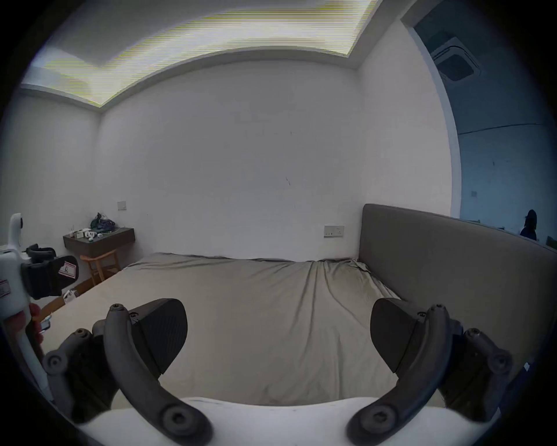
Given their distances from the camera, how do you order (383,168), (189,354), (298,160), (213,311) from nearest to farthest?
(189,354) < (213,311) < (383,168) < (298,160)

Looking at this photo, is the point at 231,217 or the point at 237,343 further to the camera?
the point at 231,217

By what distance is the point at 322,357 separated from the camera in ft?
1.513

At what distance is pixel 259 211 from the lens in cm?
130.8

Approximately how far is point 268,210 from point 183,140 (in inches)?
39.17

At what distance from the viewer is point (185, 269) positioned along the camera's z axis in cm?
110.6

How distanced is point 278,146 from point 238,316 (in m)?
1.189

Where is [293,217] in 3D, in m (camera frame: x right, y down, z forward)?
(0.124, -0.051, 1.317)

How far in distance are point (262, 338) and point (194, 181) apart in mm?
1253

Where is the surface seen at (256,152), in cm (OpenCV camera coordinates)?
(-17.4, -56.4, 122.1)

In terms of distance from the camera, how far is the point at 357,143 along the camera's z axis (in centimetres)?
120.1

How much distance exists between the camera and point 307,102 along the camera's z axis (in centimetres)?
113.9

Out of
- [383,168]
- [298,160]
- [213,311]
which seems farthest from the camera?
[298,160]

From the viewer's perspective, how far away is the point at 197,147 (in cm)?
120.3

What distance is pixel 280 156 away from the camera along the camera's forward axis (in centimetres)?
122.8

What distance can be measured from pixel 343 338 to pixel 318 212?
95.7cm

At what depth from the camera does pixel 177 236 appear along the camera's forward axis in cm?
134.5

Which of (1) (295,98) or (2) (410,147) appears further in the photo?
(1) (295,98)

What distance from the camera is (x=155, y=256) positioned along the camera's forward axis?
1.264 m

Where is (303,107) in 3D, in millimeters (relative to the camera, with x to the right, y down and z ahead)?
(211, -963, 1148)

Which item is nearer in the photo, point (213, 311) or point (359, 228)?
point (213, 311)

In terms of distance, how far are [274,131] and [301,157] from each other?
1.019 ft

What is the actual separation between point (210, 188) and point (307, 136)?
2.950 feet
